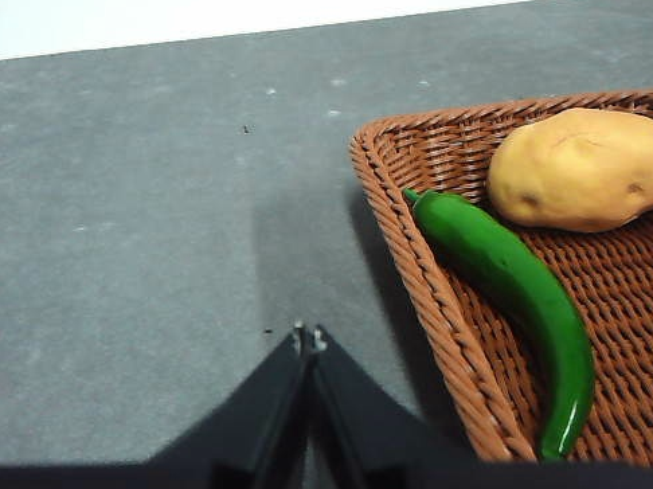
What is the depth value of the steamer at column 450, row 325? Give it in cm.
Not in the image.
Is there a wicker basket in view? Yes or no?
Yes.
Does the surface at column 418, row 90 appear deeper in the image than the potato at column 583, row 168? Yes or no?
Yes.
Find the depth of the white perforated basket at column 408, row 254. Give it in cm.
White perforated basket not visible.
